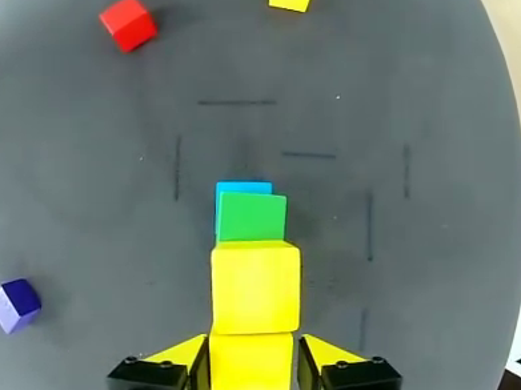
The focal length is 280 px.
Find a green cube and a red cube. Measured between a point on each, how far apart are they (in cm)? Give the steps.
Green cube: at (248, 216), depth ≈ 11.8 cm
Red cube: at (127, 19), depth ≈ 13.4 cm
Difference in the image plane ≈ 17.0 cm
Depth difference = 13.4 - 11.8 = 1.6 cm
Straight-line distance = √(difference in the image plane² + depth difference²) = √(17.0² + 1.6²) = 17.1 cm
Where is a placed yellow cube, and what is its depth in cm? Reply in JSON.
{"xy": [251, 365], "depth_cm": 9.1}
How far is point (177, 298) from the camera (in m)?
0.18
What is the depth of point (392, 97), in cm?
17.7
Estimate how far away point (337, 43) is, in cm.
17.2
